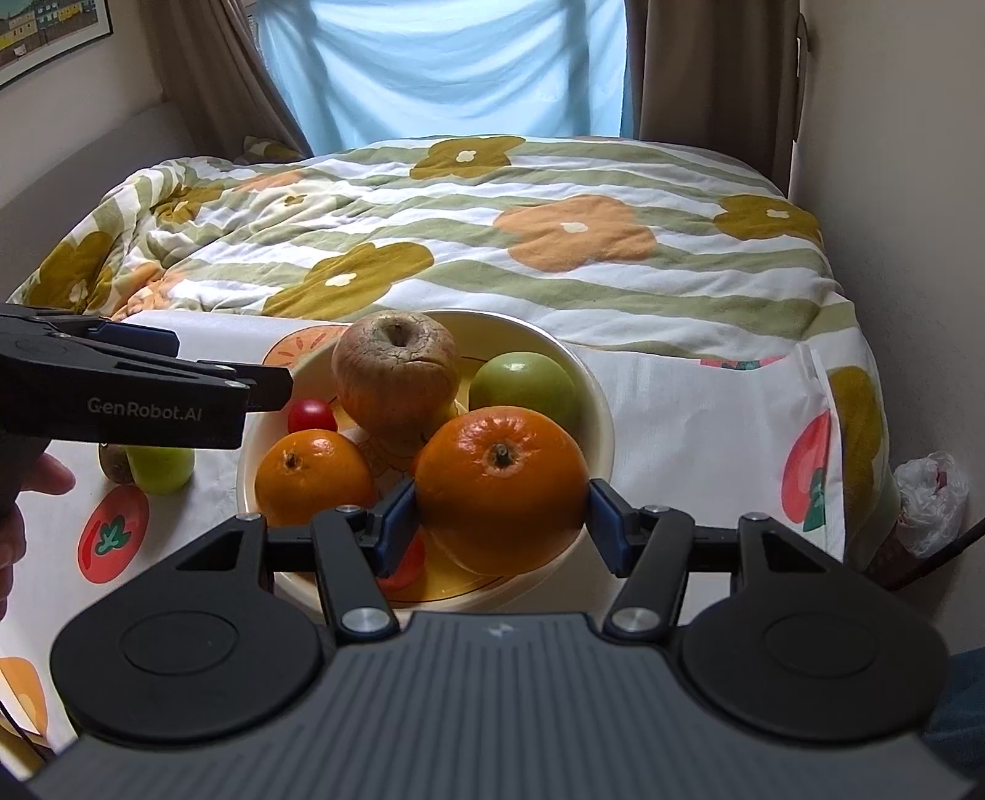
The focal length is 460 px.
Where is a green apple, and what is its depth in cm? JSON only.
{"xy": [531, 381], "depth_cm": 22.0}
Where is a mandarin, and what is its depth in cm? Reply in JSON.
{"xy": [500, 482], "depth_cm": 11.9}
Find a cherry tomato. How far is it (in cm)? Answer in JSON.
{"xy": [306, 415], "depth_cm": 25.1}
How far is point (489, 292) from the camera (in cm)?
66.9
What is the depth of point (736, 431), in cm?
24.5
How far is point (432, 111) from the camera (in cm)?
138.5
